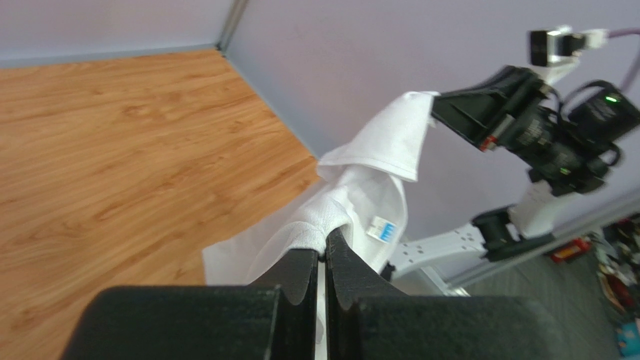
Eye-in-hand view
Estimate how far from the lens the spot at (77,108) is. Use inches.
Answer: 25in
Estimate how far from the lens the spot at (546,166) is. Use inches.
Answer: 16in
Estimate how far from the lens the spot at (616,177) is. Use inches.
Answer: 26in
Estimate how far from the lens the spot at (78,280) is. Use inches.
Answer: 19in
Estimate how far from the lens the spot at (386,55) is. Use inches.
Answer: 31in
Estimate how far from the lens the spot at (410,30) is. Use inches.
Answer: 29in
